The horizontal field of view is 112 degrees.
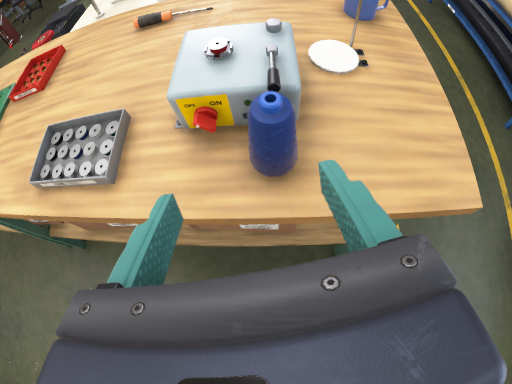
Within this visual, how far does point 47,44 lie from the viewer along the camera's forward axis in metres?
0.607

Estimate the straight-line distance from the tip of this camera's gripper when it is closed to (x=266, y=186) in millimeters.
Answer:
200

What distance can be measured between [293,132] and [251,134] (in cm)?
4.6

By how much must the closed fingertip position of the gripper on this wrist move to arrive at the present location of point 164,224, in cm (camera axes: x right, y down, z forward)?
(-4.2, 1.7, -2.3)

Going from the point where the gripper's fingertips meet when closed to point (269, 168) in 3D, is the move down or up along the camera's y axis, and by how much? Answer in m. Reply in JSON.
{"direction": "up", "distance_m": 0.029}

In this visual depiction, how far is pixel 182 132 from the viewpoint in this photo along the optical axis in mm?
395

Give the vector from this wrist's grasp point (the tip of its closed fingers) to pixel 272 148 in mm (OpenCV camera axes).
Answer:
(23, -47, 130)

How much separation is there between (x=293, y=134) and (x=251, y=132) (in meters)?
0.046

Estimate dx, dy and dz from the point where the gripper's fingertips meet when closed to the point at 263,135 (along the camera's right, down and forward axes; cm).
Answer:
(1.3, -5.8, 11.2)

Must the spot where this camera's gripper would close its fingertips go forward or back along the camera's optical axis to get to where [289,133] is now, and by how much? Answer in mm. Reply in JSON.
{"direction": "forward", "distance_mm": 117}

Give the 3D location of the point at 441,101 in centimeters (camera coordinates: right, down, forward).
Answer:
(34.4, -16.8, 38.2)

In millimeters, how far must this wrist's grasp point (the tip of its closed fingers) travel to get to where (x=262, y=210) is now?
190

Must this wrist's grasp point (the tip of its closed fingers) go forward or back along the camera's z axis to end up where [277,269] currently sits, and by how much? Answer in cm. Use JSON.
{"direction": "back", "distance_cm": 8.8}

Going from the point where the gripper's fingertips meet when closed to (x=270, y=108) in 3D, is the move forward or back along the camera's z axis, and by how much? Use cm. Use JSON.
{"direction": "forward", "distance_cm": 8.9}

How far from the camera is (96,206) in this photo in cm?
36.4

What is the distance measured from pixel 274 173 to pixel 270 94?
0.372 feet

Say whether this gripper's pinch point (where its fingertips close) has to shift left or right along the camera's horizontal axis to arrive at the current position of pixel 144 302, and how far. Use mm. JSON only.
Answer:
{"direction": "left", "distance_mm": 25}

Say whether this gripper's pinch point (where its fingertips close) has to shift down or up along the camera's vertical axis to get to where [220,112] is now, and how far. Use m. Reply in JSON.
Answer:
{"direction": "up", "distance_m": 0.110}

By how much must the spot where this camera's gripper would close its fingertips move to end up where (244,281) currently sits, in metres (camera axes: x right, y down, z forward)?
(0.002, 0.023, -0.089)

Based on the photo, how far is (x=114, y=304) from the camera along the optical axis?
0.063m
